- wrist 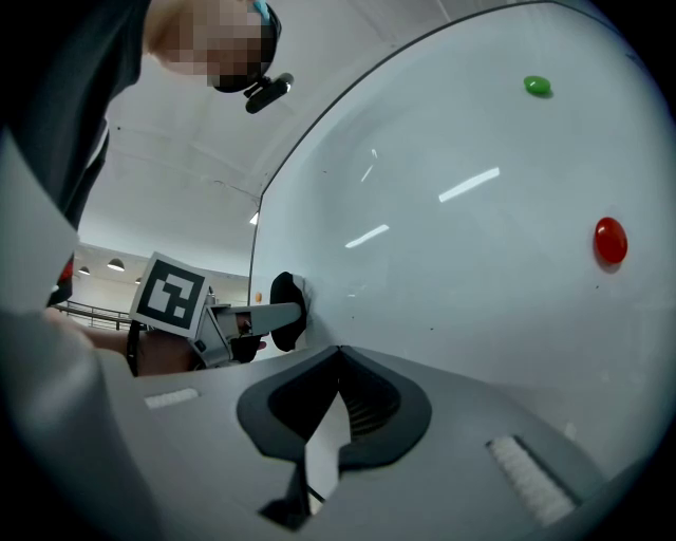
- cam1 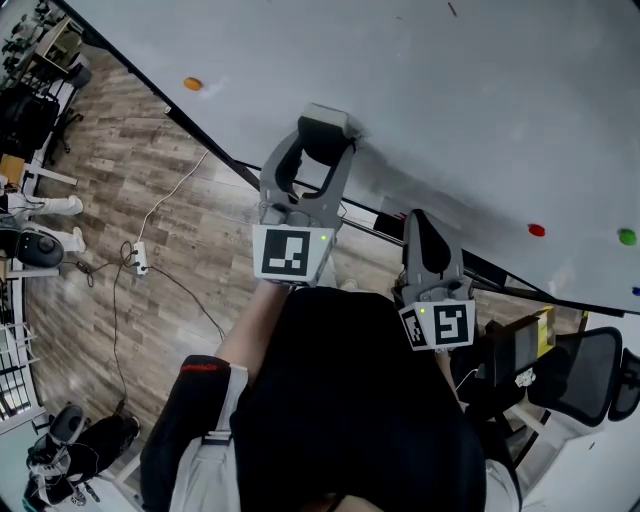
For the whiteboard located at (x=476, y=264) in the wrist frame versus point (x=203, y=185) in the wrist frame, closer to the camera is the whiteboard located at (x=476, y=264) in the wrist frame.
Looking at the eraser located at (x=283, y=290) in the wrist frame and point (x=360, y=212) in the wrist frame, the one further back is the eraser located at (x=283, y=290) in the wrist frame.
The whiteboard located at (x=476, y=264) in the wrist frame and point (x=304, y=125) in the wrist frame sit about 2543 millimetres from each other.
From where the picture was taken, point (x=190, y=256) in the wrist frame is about 2675 millimetres away.
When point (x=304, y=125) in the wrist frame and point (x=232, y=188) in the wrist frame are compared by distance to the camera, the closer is point (x=304, y=125) in the wrist frame.
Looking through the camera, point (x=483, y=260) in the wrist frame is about 92 millimetres away.
